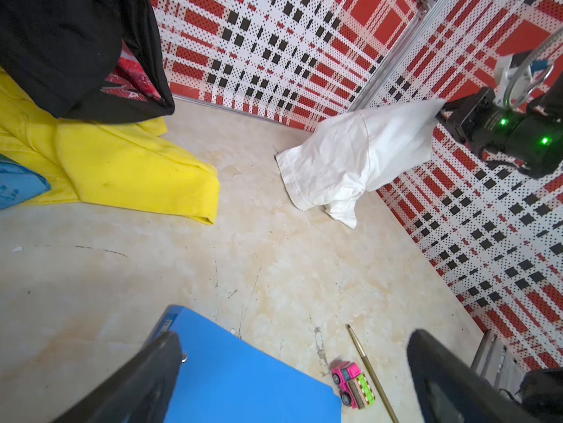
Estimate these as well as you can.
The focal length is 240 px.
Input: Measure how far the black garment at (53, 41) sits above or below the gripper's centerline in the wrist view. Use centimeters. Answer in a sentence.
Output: You need 11.9 cm up.
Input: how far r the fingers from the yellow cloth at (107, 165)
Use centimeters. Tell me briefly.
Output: About 31.3 cm straight-line.
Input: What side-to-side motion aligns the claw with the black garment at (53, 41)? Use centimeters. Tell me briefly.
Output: Maybe 22.1 cm left.
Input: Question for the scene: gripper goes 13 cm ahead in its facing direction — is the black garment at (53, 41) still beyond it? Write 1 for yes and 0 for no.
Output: 1
